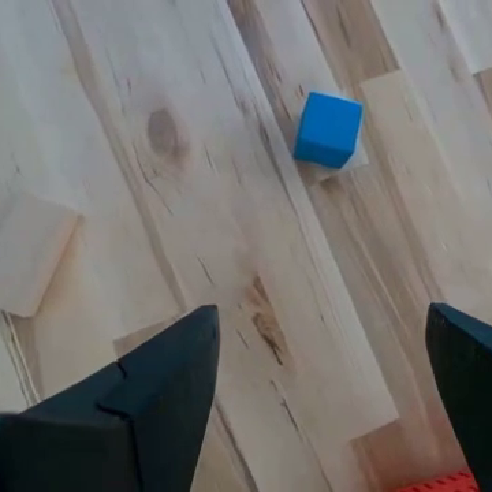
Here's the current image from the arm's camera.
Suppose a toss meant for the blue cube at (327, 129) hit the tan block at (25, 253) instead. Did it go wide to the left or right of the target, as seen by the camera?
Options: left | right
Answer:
left
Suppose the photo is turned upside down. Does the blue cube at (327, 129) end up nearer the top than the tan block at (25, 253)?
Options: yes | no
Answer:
no
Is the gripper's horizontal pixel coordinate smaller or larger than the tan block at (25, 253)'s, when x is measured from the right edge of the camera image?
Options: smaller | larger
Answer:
smaller
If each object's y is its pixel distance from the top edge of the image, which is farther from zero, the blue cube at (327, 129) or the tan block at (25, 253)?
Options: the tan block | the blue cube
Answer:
the tan block
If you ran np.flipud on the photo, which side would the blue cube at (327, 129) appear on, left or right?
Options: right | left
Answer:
right
